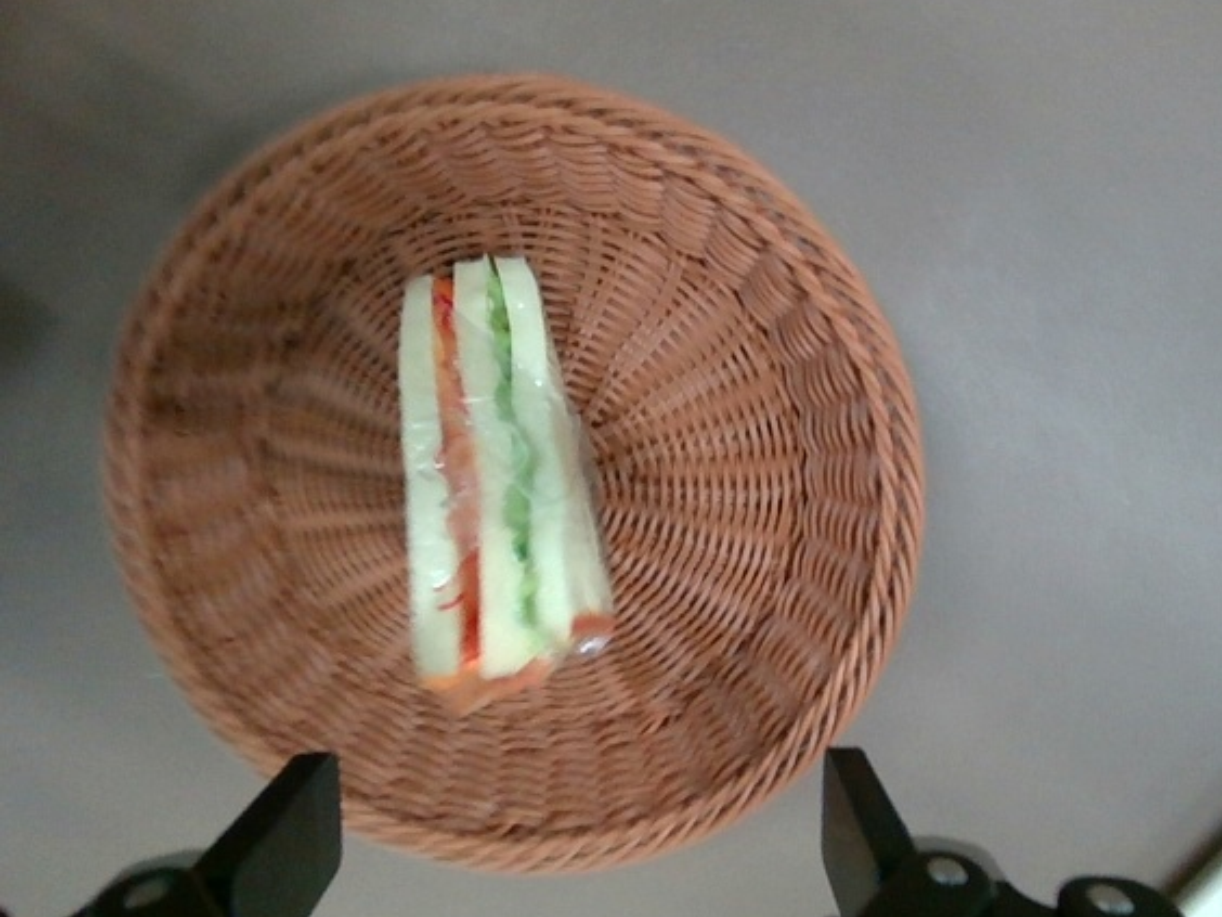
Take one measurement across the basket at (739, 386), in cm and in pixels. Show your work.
True size: about 28.8 cm
Opposite edges: (166, 249), (865, 693)
Size in the image = sqrt((865 - 166)^2 + (693 - 249)^2) = 828 px
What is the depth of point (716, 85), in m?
0.322
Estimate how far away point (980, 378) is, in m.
0.341
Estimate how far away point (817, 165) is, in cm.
32.7
